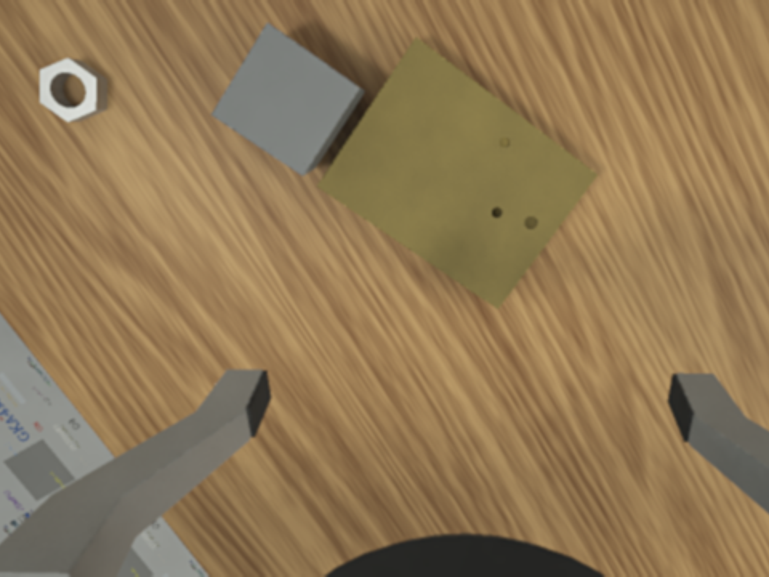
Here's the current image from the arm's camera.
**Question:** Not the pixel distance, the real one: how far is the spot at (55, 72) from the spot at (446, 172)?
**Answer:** 19.2 cm.

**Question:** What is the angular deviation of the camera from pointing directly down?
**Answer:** 15 degrees.

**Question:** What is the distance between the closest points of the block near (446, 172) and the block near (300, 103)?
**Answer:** 0.7 cm.

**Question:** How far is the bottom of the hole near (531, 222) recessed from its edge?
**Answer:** 0.3 cm.

